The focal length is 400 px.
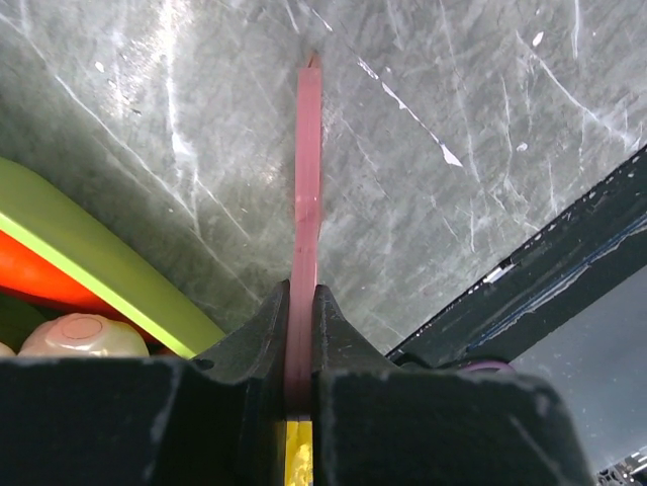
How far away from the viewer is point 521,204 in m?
0.314

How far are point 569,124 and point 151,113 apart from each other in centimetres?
28.5

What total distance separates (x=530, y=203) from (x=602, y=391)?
0.325 metres

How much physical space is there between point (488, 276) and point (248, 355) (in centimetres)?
31.9

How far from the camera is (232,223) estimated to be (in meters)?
0.286

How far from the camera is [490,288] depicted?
1.181 ft

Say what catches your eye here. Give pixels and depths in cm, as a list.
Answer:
- brush [305, 153]: 15.9 cm

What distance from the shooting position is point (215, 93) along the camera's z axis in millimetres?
237

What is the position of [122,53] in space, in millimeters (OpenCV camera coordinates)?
(-111, -107, 218)

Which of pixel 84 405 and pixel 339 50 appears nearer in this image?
pixel 84 405

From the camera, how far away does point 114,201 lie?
0.869 feet

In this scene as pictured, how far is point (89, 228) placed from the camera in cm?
24.4

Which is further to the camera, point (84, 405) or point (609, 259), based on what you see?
point (609, 259)

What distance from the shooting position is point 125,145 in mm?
246

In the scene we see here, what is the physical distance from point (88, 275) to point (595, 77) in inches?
13.34

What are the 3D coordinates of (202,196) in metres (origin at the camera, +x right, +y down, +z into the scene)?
(-0.082, -0.033, 0.272)

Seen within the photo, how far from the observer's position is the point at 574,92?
10.60 inches

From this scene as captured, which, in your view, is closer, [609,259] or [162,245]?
[162,245]
